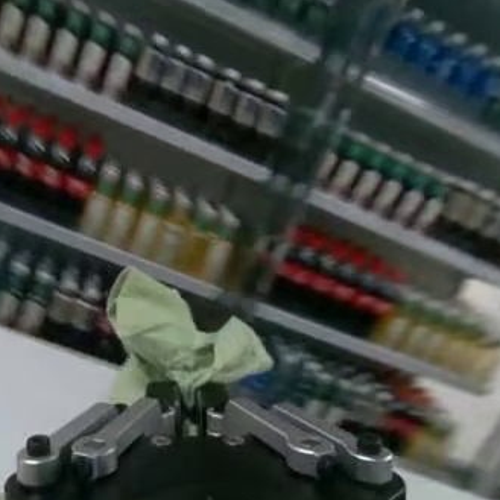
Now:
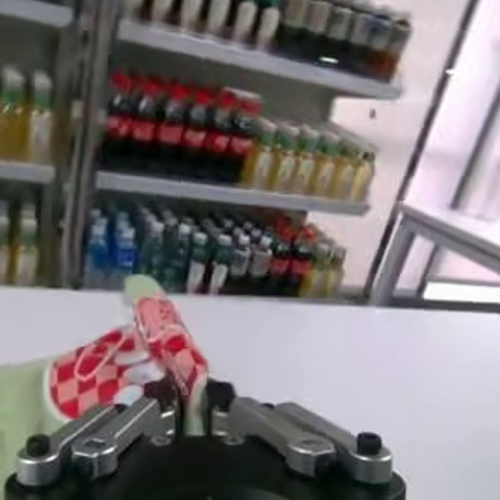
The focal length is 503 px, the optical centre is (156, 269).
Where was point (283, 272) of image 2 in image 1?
[392, 429]
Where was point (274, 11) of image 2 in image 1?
[437, 202]
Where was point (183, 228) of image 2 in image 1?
[309, 365]
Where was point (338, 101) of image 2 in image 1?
[470, 283]
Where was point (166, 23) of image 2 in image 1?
[342, 195]
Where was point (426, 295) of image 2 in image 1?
out of view
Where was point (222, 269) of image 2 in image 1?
[337, 411]
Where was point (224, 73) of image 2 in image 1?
[373, 236]
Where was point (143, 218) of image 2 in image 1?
[276, 346]
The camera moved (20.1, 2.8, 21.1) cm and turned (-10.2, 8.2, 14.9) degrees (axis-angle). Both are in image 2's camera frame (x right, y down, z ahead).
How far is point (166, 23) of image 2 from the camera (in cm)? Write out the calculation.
In image 1: (342, 195)
Lens distortion: small
Corrected for the turn = (342, 195) rotated by (10.2, -8.2, -14.9) degrees = (235, 68)
Parallax in x = 235 - 166 = 69 px
Pixels from centre = 235 - 156 = 79 px
Depth = (focal length * move right - pixels from centre * move ahead) / parallax = (503 * 20.1 - 79 * 21.1) / 69 = (10110.3 - 1666.9) / 69 = 8443.4 / 69 = 122.4 cm
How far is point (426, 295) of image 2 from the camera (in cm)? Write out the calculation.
In image 1: out of view, so can't triangulate
Estimated depth ~ 262.5 cm
